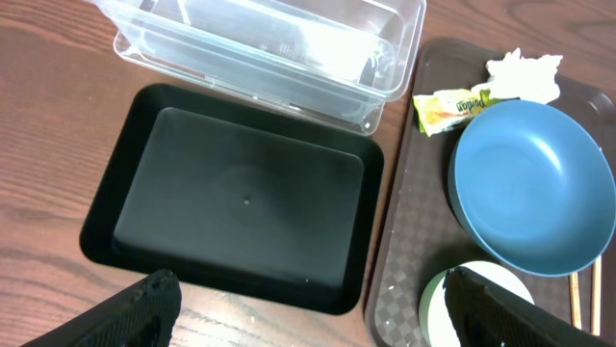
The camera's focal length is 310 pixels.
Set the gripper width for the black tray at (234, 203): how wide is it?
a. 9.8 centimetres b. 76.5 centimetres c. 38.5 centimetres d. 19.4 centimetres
d
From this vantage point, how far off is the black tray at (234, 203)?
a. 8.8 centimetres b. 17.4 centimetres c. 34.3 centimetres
c
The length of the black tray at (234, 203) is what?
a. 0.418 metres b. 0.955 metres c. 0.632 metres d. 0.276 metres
d
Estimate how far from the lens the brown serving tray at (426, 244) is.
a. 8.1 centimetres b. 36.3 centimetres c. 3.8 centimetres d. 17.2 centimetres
b
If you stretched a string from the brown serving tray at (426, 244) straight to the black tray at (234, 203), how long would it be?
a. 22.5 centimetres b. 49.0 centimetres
a
